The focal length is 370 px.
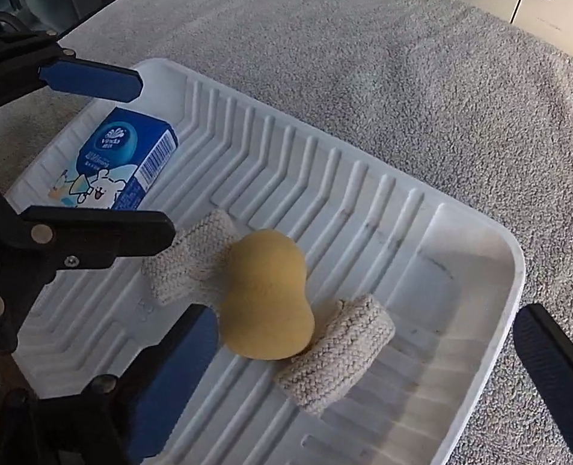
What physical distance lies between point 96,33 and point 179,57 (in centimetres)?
14.2

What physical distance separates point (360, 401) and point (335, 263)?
0.07 meters

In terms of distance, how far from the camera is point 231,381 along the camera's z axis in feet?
0.54

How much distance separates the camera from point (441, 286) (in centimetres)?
17.2

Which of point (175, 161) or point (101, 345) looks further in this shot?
point (175, 161)

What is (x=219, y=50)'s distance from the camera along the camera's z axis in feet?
0.90

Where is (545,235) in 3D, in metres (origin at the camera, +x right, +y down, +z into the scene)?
(0.149, 0.004, 0.177)

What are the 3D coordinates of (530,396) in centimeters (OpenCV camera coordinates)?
(11.5, 8.6, 14.0)

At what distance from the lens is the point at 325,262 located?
0.605 feet

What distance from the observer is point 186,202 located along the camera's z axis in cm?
20.9

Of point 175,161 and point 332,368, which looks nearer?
point 332,368

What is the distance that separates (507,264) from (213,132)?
187 millimetres

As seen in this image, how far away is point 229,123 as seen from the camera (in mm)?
216

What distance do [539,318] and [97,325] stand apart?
20.2 centimetres

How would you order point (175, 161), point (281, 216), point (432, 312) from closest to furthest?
point (432, 312) < point (281, 216) < point (175, 161)

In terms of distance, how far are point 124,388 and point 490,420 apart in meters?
0.16

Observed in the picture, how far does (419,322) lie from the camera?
166 mm

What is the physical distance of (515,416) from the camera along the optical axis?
13.8 centimetres

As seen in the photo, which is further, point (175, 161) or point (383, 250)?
point (175, 161)

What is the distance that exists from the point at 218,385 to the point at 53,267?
0.315 ft

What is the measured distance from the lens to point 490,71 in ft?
0.79

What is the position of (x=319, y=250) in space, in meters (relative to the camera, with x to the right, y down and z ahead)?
(0.017, 0.009, 0.189)

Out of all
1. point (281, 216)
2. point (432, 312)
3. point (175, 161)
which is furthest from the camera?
point (175, 161)
